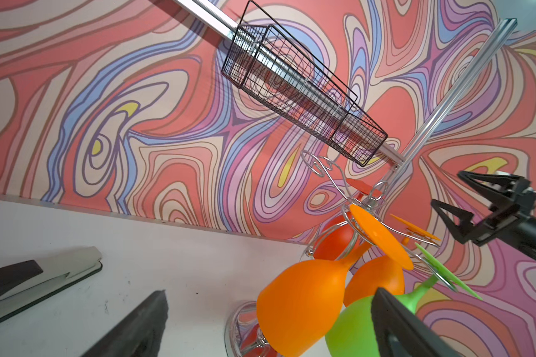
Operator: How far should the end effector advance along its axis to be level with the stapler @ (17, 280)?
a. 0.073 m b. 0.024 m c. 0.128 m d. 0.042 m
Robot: c. 0.128 m
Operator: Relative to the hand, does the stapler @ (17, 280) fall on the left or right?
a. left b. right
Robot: a. left
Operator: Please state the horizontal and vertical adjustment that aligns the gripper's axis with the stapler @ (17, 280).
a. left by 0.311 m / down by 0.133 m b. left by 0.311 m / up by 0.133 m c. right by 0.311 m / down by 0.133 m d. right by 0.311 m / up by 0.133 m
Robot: a. left by 0.311 m / down by 0.133 m
